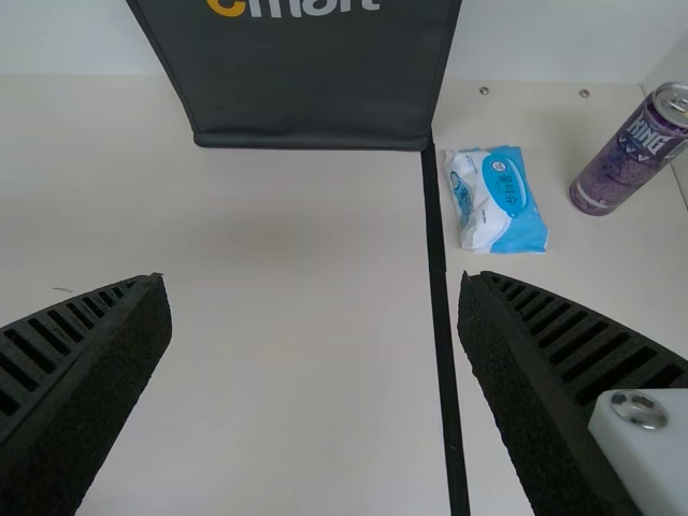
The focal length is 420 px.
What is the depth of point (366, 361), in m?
0.43
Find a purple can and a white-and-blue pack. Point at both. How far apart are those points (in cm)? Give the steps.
Purple can: at (653, 137), depth: about 38.4 cm
White-and-blue pack: at (496, 204), depth: about 44.2 cm
Offset across the image: about 13.7 cm
Depth offset = 44.2 - 38.4 = 5.8 cm
Distance = sqrt(offset across the image^2 + depth offset^2) = sqrt(13.7^2 + 5.8^2) = 14.9 cm
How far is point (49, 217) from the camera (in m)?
0.49
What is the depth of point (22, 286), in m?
0.46
